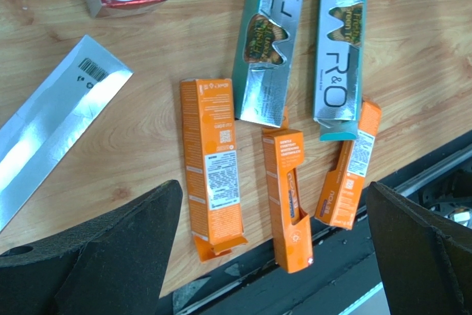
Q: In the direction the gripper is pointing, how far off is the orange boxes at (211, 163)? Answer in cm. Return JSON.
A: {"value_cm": 10.8}
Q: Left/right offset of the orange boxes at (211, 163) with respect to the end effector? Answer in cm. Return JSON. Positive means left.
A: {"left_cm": 5.9}
